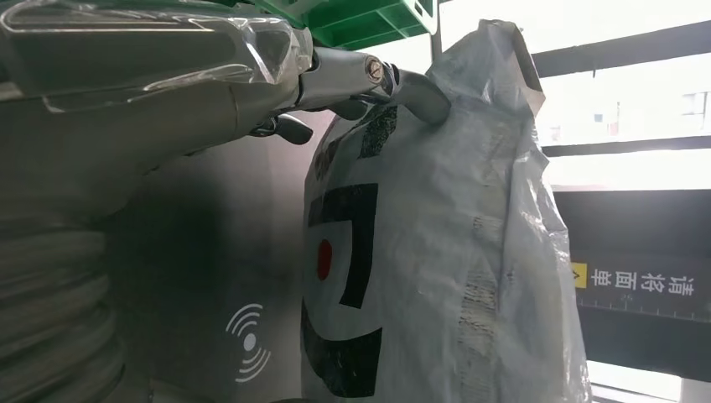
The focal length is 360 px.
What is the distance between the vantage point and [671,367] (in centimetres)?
23.7

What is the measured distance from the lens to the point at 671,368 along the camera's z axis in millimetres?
237

